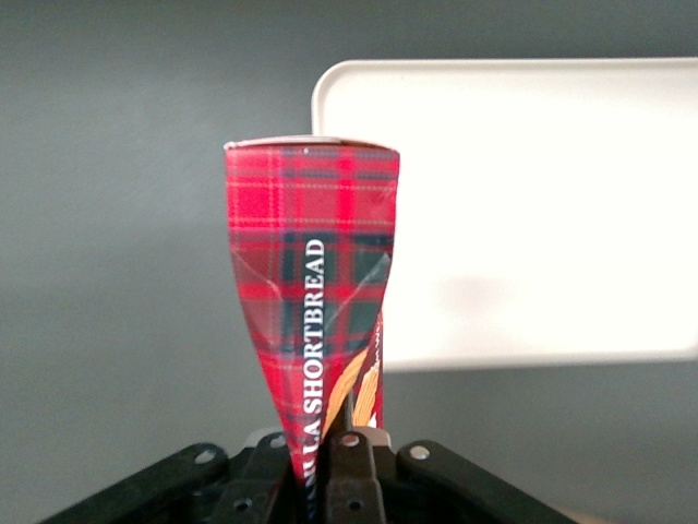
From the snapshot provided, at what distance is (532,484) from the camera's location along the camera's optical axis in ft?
1.386

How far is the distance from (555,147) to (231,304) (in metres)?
0.324

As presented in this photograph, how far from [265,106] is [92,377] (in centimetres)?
29.4

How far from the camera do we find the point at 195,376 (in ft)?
1.292

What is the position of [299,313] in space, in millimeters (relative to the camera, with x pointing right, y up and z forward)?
(-12, -11, 99)

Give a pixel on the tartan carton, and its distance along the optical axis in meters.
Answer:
(313, 284), 0.098 meters

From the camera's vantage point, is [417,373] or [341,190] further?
[417,373]

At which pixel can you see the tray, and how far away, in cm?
[525,206], 38.2 cm

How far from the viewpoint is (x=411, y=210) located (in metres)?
0.378

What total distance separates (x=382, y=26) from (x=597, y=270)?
0.961 feet

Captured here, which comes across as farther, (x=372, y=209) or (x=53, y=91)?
(x=53, y=91)

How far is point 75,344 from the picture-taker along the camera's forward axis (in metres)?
0.385

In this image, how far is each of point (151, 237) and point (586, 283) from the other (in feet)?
1.316

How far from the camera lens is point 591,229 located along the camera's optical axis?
0.388 meters

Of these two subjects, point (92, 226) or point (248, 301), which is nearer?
point (248, 301)

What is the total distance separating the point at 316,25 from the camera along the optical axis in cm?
35.6

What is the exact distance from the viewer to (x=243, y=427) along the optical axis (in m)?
0.403

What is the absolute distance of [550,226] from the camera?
386mm

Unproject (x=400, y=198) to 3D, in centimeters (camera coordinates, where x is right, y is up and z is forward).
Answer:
(4.3, 6.2, 37.7)
